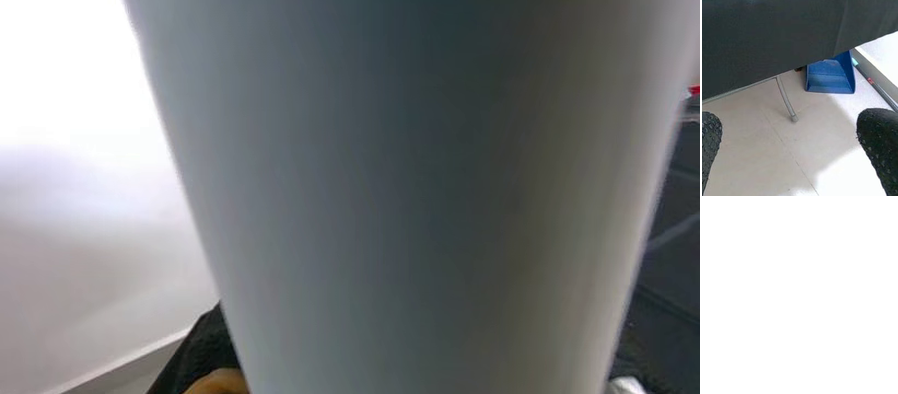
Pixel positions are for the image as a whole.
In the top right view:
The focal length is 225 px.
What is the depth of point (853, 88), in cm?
97.4
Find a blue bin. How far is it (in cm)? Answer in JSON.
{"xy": [831, 74], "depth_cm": 101.3}
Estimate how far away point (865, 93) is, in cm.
106.5
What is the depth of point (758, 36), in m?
0.276
